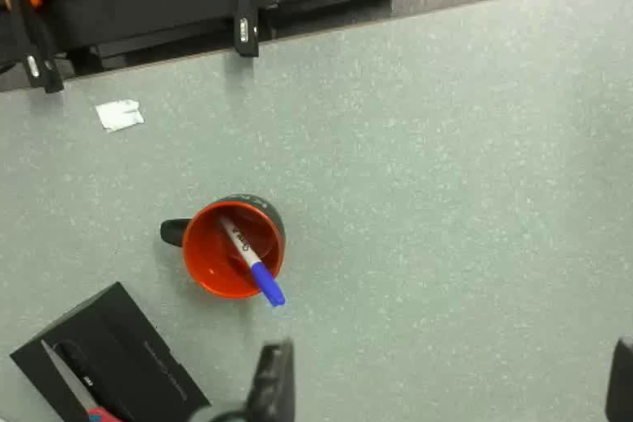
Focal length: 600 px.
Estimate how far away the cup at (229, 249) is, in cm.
55.8
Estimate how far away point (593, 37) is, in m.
0.540
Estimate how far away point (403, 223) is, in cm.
60.0
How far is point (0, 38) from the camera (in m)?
0.549
